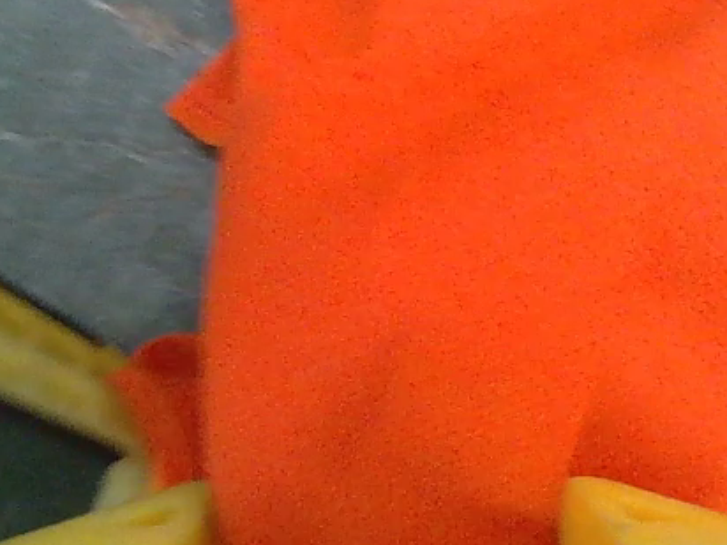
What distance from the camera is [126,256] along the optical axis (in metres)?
0.185

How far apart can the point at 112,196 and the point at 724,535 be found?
167 millimetres

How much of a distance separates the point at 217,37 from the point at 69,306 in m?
0.087

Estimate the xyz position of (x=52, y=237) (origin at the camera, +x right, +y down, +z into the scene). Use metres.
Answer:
(-0.084, -0.010, 0.189)

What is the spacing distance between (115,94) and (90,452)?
130mm

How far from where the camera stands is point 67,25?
209 millimetres

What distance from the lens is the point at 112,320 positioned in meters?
0.180

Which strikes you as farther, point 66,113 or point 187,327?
point 66,113

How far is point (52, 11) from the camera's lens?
0.211 metres

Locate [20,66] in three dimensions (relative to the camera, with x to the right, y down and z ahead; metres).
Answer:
(-0.102, -0.061, 0.206)

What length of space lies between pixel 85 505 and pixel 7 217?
119 millimetres

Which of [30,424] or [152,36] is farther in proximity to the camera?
[152,36]

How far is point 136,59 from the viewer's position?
0.203 metres

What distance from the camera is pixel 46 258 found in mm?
187

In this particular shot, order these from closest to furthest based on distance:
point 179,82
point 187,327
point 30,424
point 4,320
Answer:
point 30,424
point 4,320
point 187,327
point 179,82

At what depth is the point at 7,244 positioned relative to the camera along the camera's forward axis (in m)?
0.190

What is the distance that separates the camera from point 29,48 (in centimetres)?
20.8
